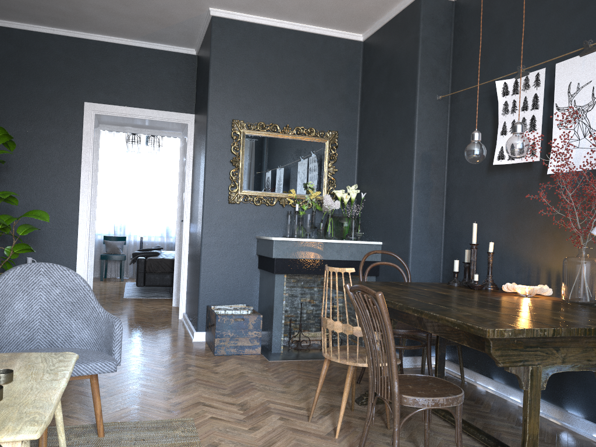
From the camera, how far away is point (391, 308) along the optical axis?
2.86 meters

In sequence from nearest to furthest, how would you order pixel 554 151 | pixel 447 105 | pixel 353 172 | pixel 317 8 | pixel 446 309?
pixel 446 309, pixel 554 151, pixel 447 105, pixel 317 8, pixel 353 172

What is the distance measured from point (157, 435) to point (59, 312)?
764 millimetres

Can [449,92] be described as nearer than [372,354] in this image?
No

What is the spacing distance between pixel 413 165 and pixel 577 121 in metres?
1.40

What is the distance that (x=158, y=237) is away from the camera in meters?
10.0

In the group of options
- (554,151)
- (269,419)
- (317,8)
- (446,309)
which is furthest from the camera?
(317,8)

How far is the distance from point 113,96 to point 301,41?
6.91 feet

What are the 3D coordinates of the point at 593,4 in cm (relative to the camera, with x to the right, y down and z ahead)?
(165, -126, 288)

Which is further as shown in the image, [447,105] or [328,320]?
[447,105]

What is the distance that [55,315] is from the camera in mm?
2511

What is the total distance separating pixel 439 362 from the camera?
10.7ft

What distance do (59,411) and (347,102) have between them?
405 cm

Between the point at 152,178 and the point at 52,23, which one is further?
the point at 152,178

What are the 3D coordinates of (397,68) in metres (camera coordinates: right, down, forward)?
(0.85, -1.40, 4.42)

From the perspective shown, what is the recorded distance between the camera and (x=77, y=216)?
5.41m

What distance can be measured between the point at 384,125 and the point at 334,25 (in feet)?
3.72

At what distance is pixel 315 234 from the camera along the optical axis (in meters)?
5.00

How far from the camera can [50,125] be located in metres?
5.32

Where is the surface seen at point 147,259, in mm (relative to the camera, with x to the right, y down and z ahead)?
(-2165, 405, 7426)

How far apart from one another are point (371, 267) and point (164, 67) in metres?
3.51

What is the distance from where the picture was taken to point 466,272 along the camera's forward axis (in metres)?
3.40

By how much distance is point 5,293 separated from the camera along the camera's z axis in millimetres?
2369
